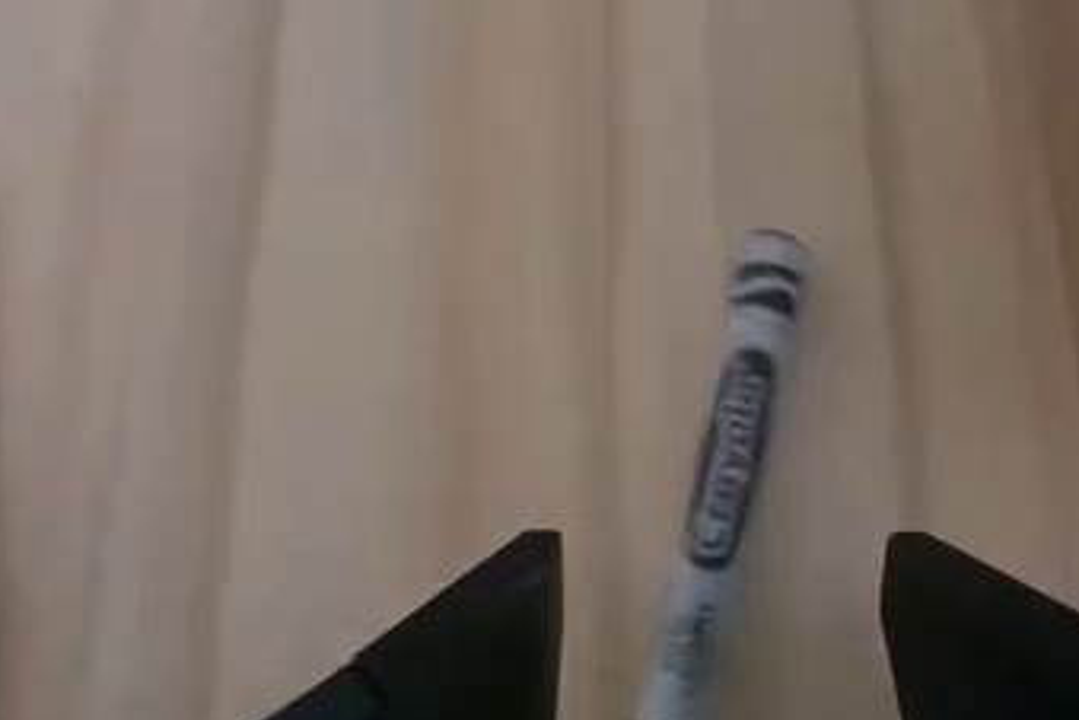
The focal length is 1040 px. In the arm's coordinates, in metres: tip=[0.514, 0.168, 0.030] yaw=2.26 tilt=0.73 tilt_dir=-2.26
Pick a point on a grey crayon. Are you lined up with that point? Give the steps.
Grey crayon: at (765, 291)
Going straight down, the gripper lands at: (761, 615)
Error right in the image ≈ 0.002 m
Error up in the image ≈ 0.042 m
Image right, in the arm's axes = (cos(yaw), sin(yaw)) = (cos(2.26), sin(2.26)) = (-0.636, 0.772)
Image up, in the arm's axes = (-sin(yaw), cos(yaw)) = (-0.772, -0.636)
Move = error right × image right + error up × image up = 0.002 × (-0.636, 0.772) + 0.042 × (-0.772, -0.636) = (-0.034, -0.025) m
Goal = tip + move = (0.514, 0.168) + (-0.034, -0.025) = (0.480, 0.143) m
Length of the move = √((-0.034)² + (-0.025)²) = 0.042 m
Lined up (within 0.02 m)? 0.042 ≥ 0.02, so no
